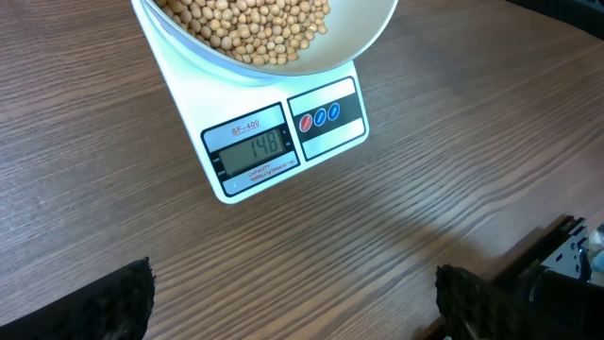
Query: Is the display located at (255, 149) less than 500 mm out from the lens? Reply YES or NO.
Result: YES
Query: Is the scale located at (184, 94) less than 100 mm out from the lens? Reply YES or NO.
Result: NO
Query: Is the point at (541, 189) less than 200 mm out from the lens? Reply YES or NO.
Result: NO
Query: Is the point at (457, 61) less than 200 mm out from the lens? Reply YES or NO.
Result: NO
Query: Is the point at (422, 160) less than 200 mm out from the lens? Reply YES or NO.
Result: NO
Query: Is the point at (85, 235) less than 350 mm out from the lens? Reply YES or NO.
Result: YES
